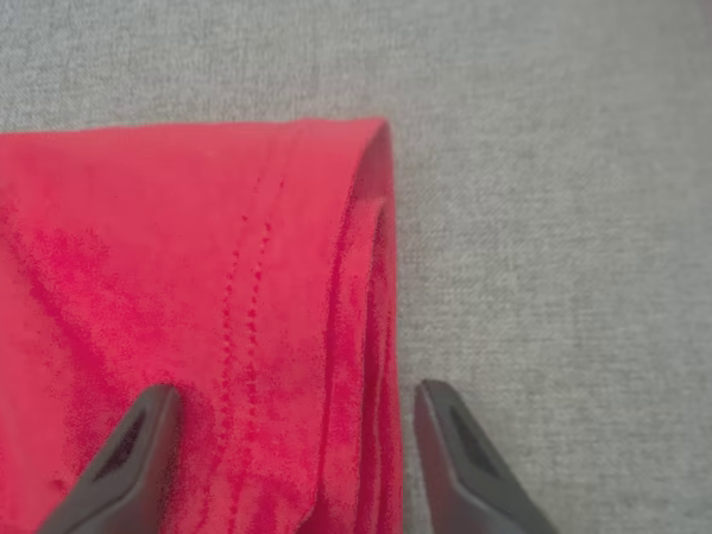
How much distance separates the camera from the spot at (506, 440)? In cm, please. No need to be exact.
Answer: It's 10 centimeters away.
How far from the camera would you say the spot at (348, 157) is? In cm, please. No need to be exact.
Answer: That's 10 centimeters.
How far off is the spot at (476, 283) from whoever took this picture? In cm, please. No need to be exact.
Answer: The camera is 11 centimeters from the spot at (476, 283).
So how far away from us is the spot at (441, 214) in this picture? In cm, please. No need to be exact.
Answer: The depth is 12 centimeters.
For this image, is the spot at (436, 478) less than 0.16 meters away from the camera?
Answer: Yes
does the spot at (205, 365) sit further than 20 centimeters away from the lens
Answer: No
